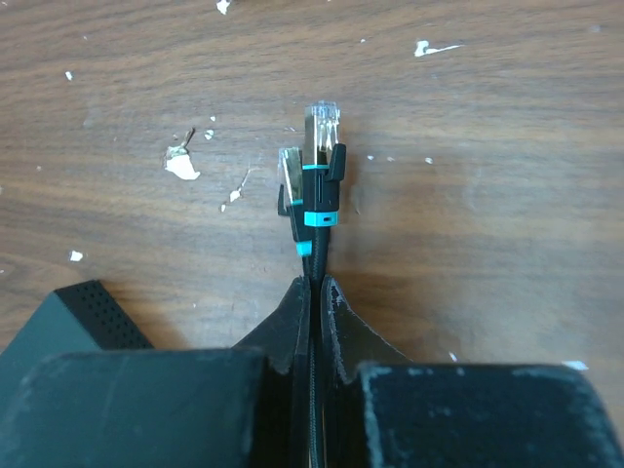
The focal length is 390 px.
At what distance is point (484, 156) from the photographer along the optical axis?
0.474ft

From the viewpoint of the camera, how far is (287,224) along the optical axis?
0.166 m

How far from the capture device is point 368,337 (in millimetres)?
88

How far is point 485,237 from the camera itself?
0.147 metres

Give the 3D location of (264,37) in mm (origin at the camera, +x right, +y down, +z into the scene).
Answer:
(-23, -85, 160)

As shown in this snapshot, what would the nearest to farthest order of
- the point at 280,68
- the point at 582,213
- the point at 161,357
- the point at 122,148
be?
the point at 161,357 → the point at 582,213 → the point at 280,68 → the point at 122,148

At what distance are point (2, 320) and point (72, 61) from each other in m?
0.148

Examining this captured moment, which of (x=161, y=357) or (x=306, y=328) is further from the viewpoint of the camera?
(x=306, y=328)

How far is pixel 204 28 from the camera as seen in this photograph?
167 millimetres

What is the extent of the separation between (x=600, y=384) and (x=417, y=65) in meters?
0.139

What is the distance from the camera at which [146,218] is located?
18.4 cm

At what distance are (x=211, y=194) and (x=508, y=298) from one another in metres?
0.133

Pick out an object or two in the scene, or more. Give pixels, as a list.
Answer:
- black cable (317,260)

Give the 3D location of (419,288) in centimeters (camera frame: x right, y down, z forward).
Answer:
(4.0, 1.9, 15.5)

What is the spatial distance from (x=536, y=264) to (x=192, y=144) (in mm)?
152

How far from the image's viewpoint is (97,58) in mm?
181

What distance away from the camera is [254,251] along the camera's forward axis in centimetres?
17.2

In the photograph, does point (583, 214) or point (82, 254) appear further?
point (82, 254)
